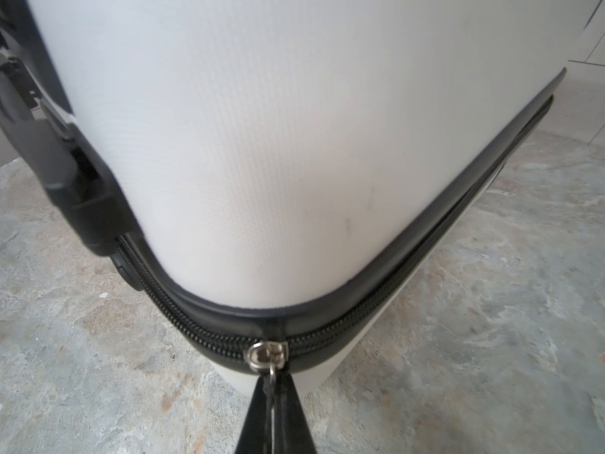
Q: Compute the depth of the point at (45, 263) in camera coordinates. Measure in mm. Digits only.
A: 282
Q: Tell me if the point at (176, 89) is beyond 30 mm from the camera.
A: yes
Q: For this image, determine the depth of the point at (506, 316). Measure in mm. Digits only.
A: 238
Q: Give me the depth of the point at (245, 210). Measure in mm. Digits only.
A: 52
